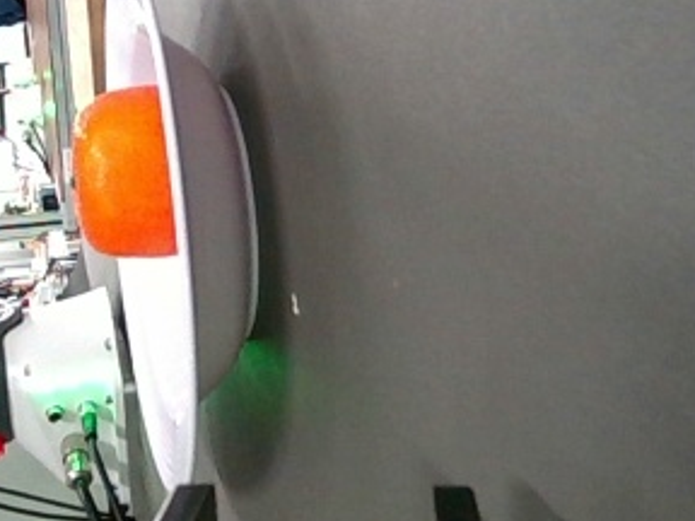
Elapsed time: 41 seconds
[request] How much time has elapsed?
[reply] 41 seconds
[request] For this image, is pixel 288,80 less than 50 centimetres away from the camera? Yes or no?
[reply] yes
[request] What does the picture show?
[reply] A sideways view of an orange fruit in a pale, shallow dish on a grey surface, with a metal box and cables nearby.
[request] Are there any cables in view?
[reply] Yes, there are black cables in view.
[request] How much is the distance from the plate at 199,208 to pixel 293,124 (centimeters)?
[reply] 4.2 centimetres
